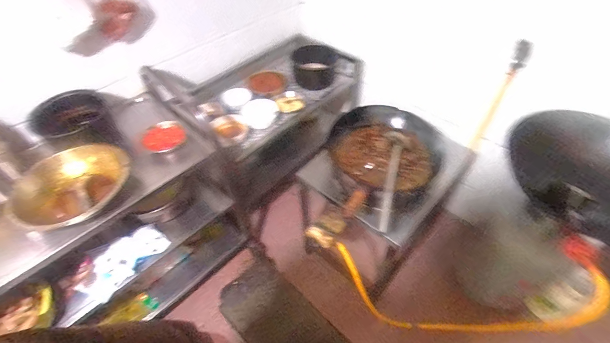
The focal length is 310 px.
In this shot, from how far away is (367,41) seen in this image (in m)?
2.012

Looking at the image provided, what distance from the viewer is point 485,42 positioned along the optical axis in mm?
1880

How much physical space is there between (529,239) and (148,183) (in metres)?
1.402

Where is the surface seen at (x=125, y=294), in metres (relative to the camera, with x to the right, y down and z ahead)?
(-0.758, 0.517, 1.292)

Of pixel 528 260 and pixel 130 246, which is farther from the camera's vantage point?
pixel 528 260

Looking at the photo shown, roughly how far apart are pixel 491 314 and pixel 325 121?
1122 mm

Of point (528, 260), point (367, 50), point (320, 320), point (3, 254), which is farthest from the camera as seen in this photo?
point (367, 50)

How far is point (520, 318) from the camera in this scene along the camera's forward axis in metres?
1.234

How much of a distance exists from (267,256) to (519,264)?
1126 mm

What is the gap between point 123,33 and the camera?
1.210m

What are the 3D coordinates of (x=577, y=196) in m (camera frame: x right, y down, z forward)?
(0.765, 0.070, 0.861)

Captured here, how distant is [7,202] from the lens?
858 millimetres

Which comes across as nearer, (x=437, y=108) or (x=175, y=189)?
(x=175, y=189)

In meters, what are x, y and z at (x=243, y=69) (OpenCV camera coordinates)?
(-0.293, -0.485, 1.462)

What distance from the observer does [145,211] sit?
1.032 metres

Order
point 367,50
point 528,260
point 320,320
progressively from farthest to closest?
point 367,50 > point 320,320 > point 528,260

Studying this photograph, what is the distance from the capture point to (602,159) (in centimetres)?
92.7

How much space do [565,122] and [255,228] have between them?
1347 mm

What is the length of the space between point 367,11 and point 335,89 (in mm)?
739

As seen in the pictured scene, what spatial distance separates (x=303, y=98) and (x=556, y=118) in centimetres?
89.4

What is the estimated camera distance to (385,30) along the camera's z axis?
1.973 meters

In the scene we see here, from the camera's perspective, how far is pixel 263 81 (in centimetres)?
149.9
